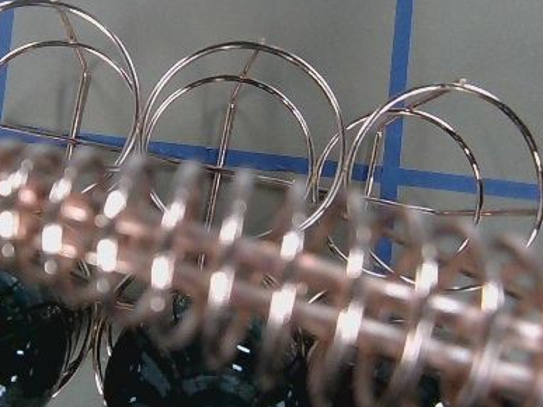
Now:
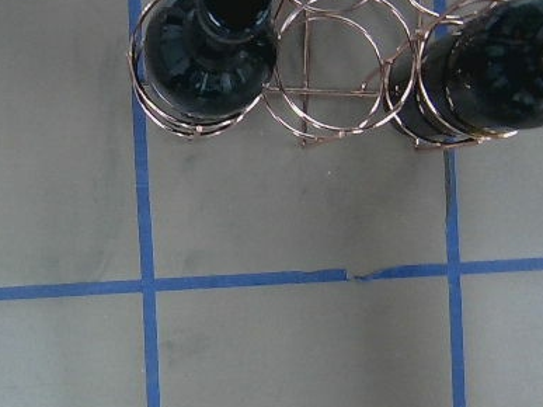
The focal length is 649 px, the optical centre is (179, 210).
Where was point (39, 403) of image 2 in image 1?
out of view
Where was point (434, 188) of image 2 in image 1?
out of view
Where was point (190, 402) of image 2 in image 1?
out of view
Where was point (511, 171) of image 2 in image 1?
out of view
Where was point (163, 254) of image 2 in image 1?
out of view
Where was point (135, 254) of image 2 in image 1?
out of view
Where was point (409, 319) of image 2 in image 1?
out of view
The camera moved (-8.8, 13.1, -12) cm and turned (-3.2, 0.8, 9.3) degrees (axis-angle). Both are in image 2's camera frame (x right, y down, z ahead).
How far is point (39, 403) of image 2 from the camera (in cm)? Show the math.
In image 1: out of view, so can't triangulate
Depth by eye ≈ 49.6 cm
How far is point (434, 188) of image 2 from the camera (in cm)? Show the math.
In image 1: out of view, so can't triangulate
Depth by eye ≈ 50.2 cm
